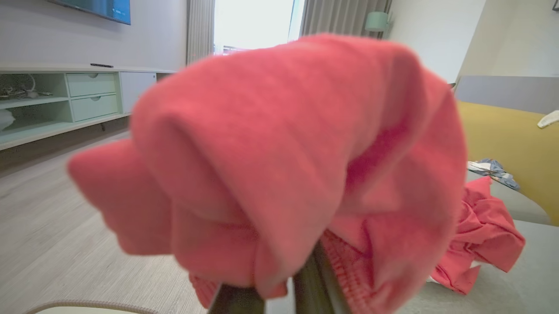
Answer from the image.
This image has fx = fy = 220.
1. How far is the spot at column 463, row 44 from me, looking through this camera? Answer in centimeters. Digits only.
179.7
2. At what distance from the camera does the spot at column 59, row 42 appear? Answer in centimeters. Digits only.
141.1
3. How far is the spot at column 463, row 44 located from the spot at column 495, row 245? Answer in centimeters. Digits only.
229.4
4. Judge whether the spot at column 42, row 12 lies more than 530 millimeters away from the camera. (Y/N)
Y
